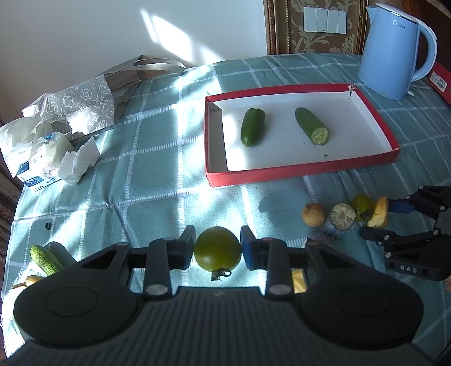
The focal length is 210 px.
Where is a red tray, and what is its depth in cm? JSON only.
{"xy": [296, 172], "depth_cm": 26.9}
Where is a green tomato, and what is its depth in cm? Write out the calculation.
Position in the image: (216, 241)
Endpoints: (200, 267), (236, 236)
Span in pixels = √((236 - 200)² + (267 - 236)²) = 48 px
Physical span ≈ 3.2 cm
Distance from the camera = focal length × physical span / span in pixels = 210 × 3.2 / 48 = 14.0 cm
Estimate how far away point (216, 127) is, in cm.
36.3
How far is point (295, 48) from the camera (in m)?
0.56
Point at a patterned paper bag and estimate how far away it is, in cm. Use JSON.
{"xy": [81, 104], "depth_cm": 38.8}
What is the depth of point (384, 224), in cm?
19.3
